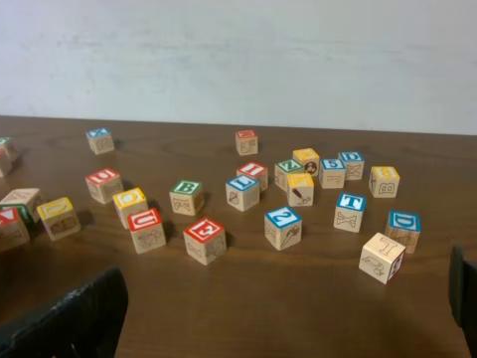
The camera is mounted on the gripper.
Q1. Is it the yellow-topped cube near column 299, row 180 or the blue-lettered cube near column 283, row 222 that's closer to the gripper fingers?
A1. the blue-lettered cube

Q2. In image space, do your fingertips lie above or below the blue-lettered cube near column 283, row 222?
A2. below

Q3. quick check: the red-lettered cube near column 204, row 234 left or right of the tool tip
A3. left

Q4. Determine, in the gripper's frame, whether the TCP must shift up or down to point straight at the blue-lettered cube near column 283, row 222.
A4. down

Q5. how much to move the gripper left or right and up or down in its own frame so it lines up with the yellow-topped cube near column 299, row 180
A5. right: 17 mm, down: 98 mm

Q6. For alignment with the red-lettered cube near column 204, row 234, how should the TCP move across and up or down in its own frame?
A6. left: 79 mm, down: 109 mm

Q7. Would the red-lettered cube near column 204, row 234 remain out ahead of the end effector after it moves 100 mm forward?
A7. yes

